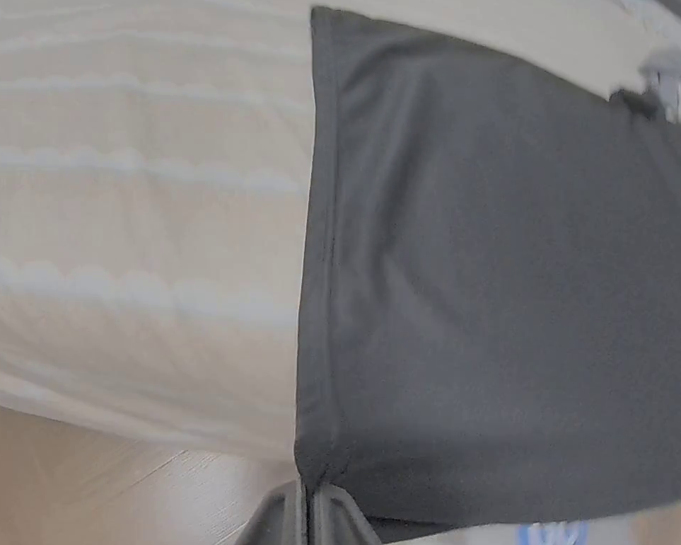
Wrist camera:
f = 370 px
* **pixel (472, 208) depth value (centimetres):** 23
* **pixel (167, 403) depth value (centimetres):** 23
* **pixel (158, 540) depth value (centimetres):** 41
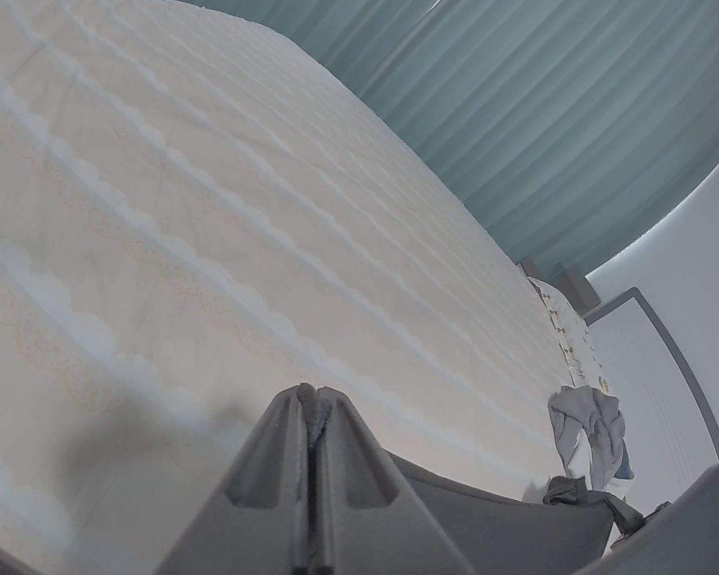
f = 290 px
* **pixel (492, 321) depth value (centimetres):** 56
* **pixel (86, 305) depth value (centimetres):** 11
* **pixel (94, 23) depth value (centimetres):** 17
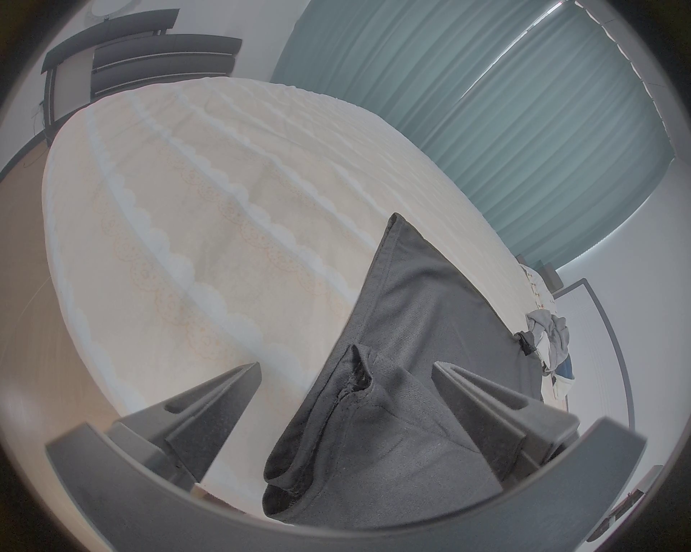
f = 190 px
* **pixel (481, 182) depth value (centimetres):** 118
* **pixel (269, 438) depth value (centimetres):** 8
* **pixel (416, 274) depth value (centimetres):** 21
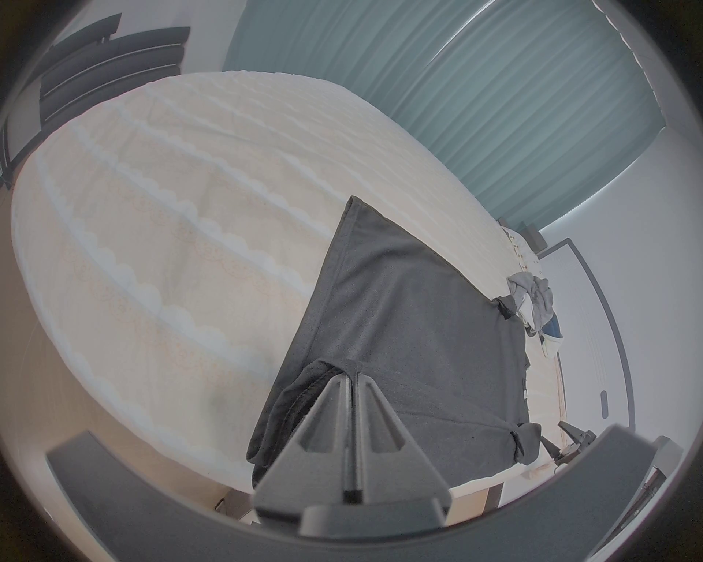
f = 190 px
* **pixel (261, 293) depth value (centimetres):** 15
* **pixel (380, 124) depth value (centimetres):** 65
* **pixel (482, 309) depth value (centimetres):** 33
